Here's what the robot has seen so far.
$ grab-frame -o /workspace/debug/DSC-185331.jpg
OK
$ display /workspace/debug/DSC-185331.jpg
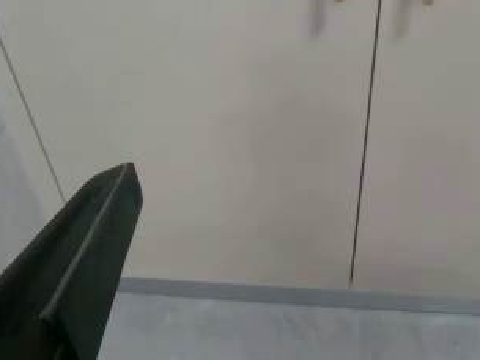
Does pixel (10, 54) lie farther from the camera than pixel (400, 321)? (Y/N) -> N
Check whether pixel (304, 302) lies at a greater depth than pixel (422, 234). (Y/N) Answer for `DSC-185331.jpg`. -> Y
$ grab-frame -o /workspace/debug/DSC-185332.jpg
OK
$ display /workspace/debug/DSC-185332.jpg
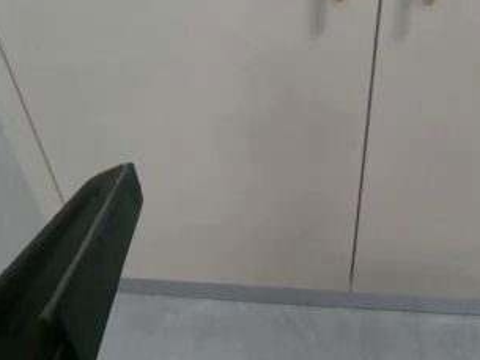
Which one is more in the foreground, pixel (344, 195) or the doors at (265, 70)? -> the doors at (265, 70)
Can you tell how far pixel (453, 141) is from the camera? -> 56 centimeters
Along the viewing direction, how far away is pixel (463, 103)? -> 53 centimeters
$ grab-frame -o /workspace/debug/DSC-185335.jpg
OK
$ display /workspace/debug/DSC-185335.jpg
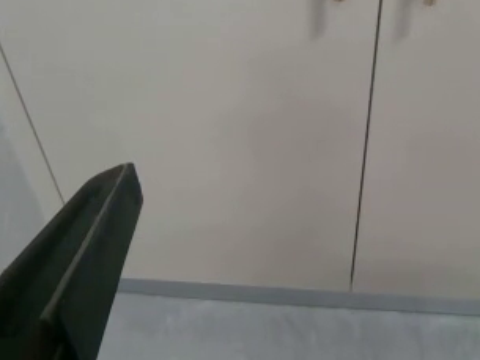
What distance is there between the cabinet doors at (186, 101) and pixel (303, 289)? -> 35 centimeters
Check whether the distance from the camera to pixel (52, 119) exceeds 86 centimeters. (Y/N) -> N
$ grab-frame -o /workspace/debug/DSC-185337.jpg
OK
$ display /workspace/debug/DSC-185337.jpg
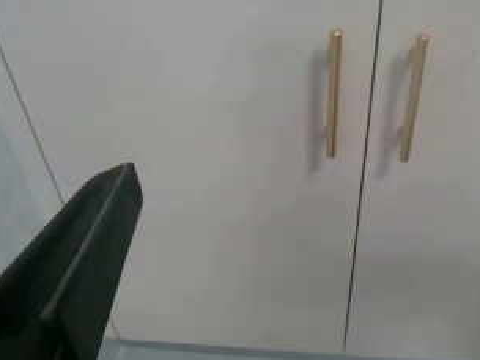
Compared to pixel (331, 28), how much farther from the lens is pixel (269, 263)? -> 24 centimeters
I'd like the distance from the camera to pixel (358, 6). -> 48 centimeters
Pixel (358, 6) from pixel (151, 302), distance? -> 57 centimeters
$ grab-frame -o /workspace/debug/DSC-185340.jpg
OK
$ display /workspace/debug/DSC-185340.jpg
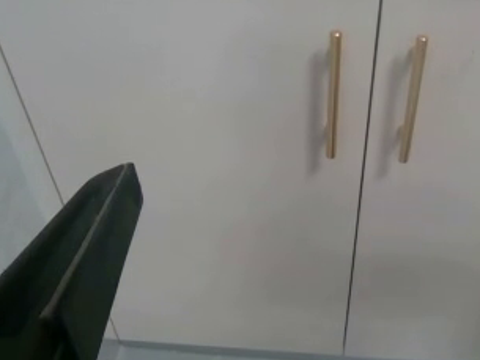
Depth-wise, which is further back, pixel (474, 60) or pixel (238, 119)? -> pixel (238, 119)
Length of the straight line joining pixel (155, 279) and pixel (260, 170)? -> 29 centimeters
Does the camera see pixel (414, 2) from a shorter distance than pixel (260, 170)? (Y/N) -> Y
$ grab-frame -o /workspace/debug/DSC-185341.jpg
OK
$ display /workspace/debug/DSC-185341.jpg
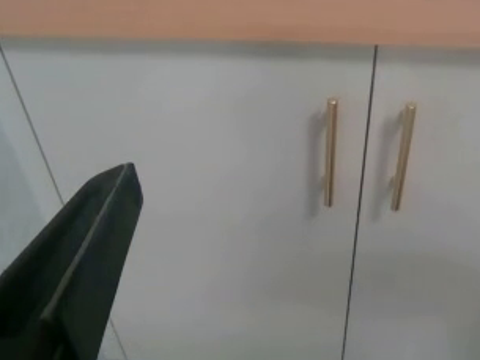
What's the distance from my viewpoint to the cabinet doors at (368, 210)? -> 64 centimeters
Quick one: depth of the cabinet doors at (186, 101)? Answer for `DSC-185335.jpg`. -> 59 centimeters
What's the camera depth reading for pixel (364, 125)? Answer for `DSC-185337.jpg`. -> 56 centimeters
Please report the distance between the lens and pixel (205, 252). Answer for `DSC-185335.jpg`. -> 75 centimeters
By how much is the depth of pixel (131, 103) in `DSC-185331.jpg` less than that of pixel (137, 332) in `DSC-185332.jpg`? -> 26 centimeters
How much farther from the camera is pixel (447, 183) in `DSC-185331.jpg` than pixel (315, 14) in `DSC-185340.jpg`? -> 11 centimeters
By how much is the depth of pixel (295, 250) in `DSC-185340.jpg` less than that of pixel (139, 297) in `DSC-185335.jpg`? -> 21 centimeters
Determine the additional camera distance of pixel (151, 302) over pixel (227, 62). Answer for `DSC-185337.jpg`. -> 30 centimeters
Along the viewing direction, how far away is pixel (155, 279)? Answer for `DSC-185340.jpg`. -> 80 centimeters
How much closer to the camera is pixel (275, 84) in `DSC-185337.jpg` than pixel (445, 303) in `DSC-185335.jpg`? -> 26 centimeters
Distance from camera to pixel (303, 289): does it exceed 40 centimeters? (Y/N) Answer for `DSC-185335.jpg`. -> Y
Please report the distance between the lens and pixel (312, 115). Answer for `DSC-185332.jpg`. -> 57 centimeters
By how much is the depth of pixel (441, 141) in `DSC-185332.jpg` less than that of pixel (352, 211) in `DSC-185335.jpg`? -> 9 centimeters
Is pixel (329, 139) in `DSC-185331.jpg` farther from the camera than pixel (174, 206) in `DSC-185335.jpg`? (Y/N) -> N
